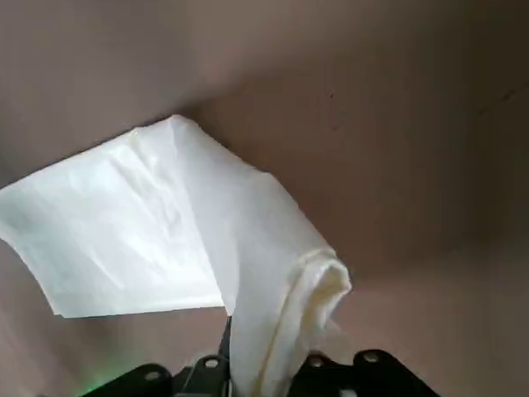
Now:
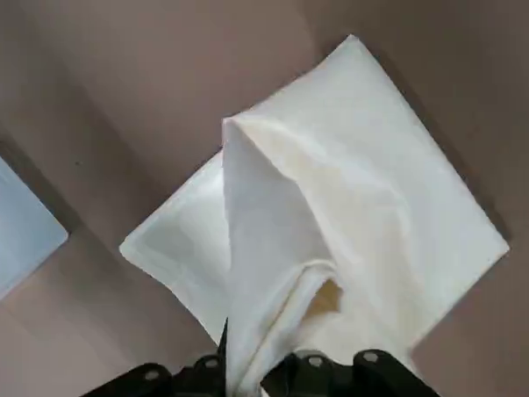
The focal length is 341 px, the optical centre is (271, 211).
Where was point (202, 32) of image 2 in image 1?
[43, 68]
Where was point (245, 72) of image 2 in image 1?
[75, 114]
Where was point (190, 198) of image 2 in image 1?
[29, 190]
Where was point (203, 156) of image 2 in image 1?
[43, 162]
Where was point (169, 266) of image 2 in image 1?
[13, 233]
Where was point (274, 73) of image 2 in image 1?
[96, 124]
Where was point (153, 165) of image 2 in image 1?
[4, 152]
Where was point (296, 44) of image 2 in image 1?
[113, 110]
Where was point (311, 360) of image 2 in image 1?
on the gripper
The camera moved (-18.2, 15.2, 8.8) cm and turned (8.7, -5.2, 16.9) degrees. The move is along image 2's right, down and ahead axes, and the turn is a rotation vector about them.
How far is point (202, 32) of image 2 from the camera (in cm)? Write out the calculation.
Match in image 1: (43, 68)
Lens distortion: small
Without the rotation = (43, 68) rotated by (-8.7, 5.2, -16.9) degrees = (71, 191)
Shift in y = 191 − 32 = 159 px
Pixels from centre = 191 − 211 = -20 px
Depth = (focal length × move down − pixels from centre × move ahead) / shift = (341 × 15.2 − (-20) × 8.8) / 159 = (5183.2 − (-176)) / 159 = 5359.2 / 159 = 33.7 cm
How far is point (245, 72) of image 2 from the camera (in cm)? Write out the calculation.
Match in image 1: (75, 114)
Lens distortion: small
Without the rotation = (75, 114) rotated by (-8.7, 5.2, -16.9) degrees = (106, 223)
Shift in y = 223 − 72 = 151 px
Pixels from centre = 223 − 211 = 12 px
Depth = (focal length × move down − pixels from centre × move ahead) / shift = (341 × 15.2 − 12 × 8.8) / 151 = (5183.2 − 105.6) / 151 = 5077.6 / 151 = 33.6 cm
